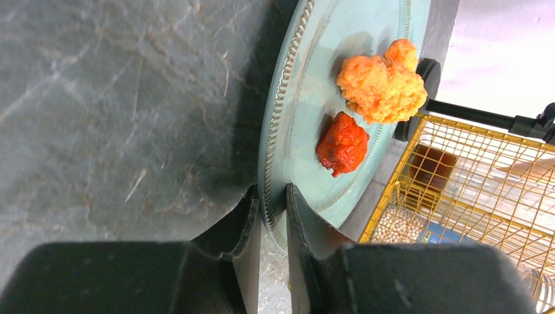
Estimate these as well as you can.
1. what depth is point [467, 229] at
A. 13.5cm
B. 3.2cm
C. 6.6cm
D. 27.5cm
D.
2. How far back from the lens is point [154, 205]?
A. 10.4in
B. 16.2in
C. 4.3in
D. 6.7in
C.
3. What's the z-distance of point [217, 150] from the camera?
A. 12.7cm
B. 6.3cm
A.
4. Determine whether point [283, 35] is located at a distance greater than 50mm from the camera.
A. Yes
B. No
A.
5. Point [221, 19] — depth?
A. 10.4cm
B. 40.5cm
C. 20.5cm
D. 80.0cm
A.
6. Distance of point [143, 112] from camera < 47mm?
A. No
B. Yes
A.
